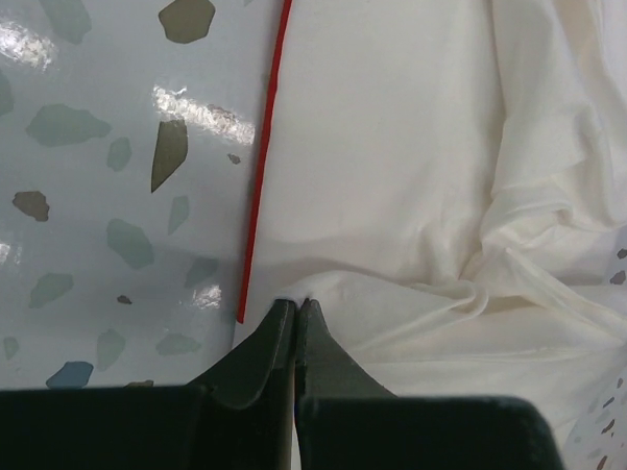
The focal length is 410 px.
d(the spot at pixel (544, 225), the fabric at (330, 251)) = 12.1 cm
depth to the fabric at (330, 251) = 18.3 cm
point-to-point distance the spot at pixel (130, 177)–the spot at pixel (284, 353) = 8.8 cm
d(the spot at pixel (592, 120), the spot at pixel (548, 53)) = 4.6 cm
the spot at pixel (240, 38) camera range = 14.5 cm
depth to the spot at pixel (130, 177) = 14.2 cm
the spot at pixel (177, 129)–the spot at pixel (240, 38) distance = 4.0 cm
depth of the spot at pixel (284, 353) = 9.3 cm
